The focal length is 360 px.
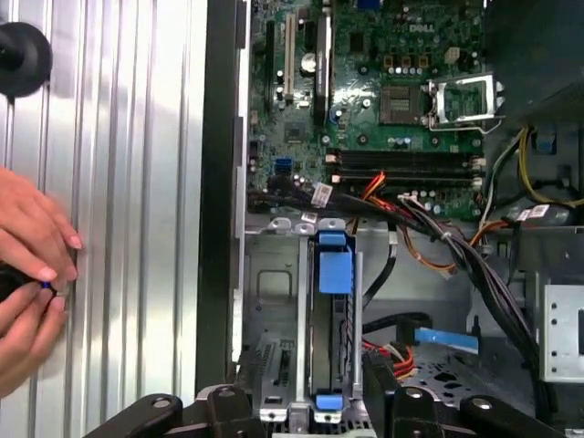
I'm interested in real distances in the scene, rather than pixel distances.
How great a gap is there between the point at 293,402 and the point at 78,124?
14.74 inches

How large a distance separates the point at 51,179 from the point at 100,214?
0.070 m

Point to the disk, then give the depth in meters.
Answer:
(332, 273), 0.234 meters

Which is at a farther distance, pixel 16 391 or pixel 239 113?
pixel 16 391

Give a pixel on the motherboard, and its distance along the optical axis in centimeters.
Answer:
(383, 54), 38.0 centimeters

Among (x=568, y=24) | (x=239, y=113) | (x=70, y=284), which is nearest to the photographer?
(x=239, y=113)

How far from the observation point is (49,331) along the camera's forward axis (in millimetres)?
358

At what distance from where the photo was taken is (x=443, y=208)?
0.373 meters

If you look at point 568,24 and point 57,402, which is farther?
point 57,402

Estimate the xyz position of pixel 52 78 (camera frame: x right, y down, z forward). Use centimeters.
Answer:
(-26.9, -16.4, 40.5)

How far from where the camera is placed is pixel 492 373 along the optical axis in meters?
0.346

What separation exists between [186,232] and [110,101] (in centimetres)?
17.1

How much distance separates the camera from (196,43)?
404mm

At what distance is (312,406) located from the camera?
0.758 ft

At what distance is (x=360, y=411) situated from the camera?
0.238 metres

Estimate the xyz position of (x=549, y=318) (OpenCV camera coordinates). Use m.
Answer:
(0.164, 0.060, 0.227)

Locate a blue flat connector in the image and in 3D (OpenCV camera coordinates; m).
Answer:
[447, 339], at (0.083, 0.062, 0.190)

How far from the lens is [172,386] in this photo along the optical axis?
389 millimetres

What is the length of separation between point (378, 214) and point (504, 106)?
17.1 centimetres

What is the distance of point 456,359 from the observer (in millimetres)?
378
